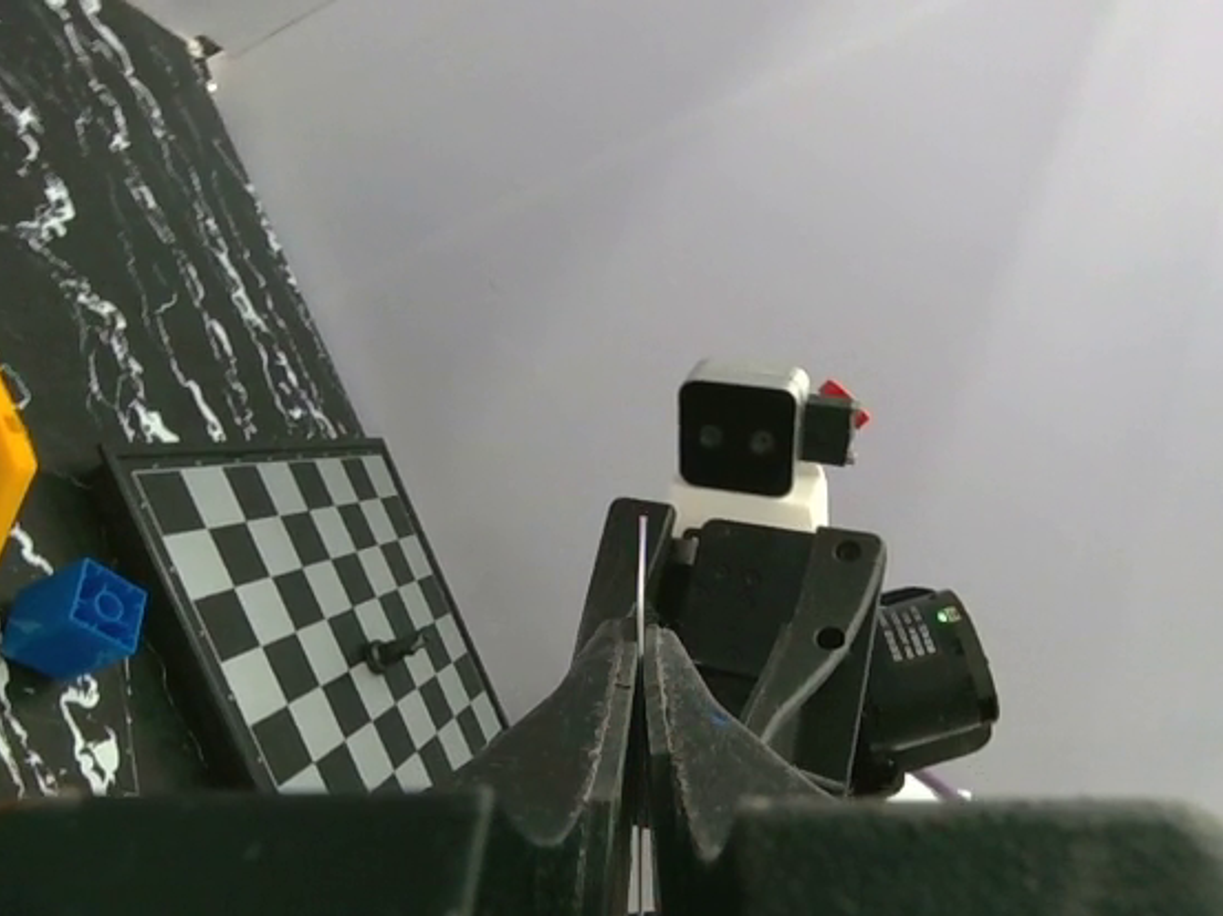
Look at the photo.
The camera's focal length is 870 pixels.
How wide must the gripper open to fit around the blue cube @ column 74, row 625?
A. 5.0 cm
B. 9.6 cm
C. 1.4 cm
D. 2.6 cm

A.

